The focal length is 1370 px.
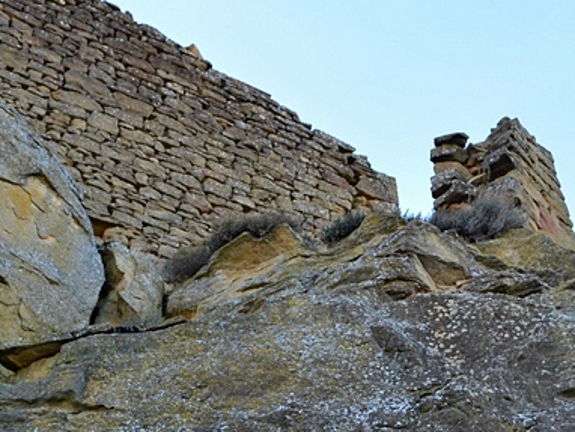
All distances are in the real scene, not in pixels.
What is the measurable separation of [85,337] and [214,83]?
4258 mm

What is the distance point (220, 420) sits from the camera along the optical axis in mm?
4397

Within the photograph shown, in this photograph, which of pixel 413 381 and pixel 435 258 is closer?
pixel 413 381

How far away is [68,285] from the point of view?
5.77 meters

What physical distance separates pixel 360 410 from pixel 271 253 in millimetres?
1933

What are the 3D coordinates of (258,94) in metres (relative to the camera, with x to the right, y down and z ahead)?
(-0.20, -0.82, 9.24)

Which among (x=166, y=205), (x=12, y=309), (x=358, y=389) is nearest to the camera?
(x=358, y=389)

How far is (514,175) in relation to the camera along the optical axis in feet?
29.3

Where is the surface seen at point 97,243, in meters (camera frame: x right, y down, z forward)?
(-0.87, 0.12, 6.31)

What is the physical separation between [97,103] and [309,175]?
1656 millimetres

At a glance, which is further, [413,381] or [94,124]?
[94,124]

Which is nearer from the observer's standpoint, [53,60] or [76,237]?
[76,237]

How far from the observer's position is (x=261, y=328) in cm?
495

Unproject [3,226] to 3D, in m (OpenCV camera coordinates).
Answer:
(-1.16, 0.04, 5.69)

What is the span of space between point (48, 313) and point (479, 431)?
2012mm

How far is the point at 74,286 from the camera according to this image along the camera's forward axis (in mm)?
5793

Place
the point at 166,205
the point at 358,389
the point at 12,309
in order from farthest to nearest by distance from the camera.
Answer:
1. the point at 166,205
2. the point at 12,309
3. the point at 358,389

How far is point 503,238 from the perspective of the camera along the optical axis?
6.21 metres

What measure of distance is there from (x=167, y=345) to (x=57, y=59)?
12.2 feet

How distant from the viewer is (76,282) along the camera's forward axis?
582 centimetres

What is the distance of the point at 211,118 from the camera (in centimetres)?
883

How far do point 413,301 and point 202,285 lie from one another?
53.5 inches

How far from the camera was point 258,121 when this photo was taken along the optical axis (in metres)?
9.08
